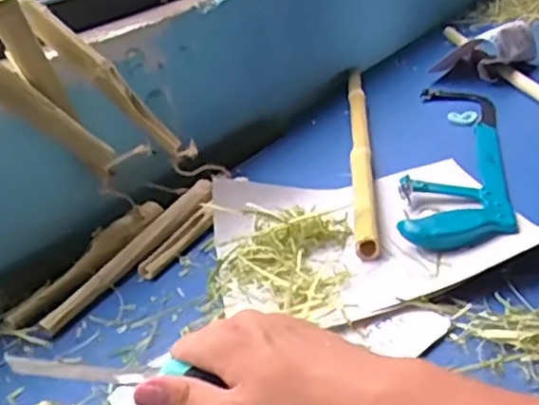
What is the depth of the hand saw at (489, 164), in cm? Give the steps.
Opposite edges: (452, 91), (452, 250)
True span ~ 18.5 cm
Span in the image = 250 - 91 = 159 px
Focal length ~ 660 px
Depth = focal length * true span / span in the image = 660 * 18.5 / 159 = 76.8 cm
